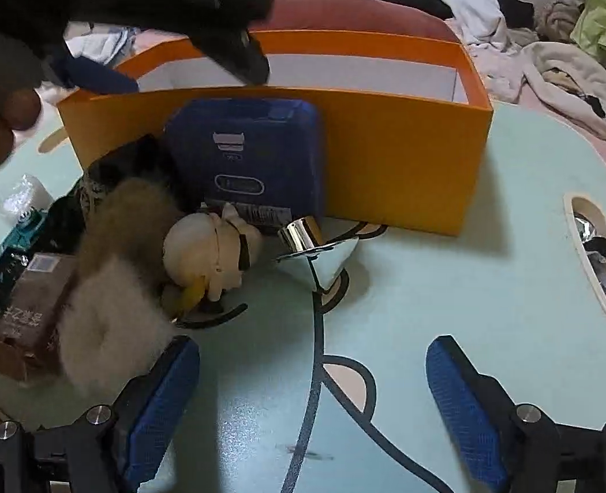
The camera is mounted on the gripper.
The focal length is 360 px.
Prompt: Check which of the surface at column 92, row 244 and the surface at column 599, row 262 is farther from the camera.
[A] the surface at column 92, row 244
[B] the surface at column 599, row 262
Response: B

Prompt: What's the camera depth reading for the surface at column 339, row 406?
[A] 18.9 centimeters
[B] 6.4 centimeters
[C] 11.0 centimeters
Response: C

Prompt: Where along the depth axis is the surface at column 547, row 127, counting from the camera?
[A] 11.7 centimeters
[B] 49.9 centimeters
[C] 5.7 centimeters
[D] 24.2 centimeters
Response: D

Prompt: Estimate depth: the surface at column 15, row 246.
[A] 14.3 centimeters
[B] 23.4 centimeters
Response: A

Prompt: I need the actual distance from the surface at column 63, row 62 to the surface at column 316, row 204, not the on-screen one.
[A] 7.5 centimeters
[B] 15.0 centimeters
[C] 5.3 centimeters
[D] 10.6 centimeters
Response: B

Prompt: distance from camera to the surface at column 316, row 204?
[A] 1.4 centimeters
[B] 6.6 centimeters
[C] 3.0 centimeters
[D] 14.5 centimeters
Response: D

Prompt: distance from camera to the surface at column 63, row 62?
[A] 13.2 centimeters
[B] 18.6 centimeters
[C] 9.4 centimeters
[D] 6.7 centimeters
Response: A

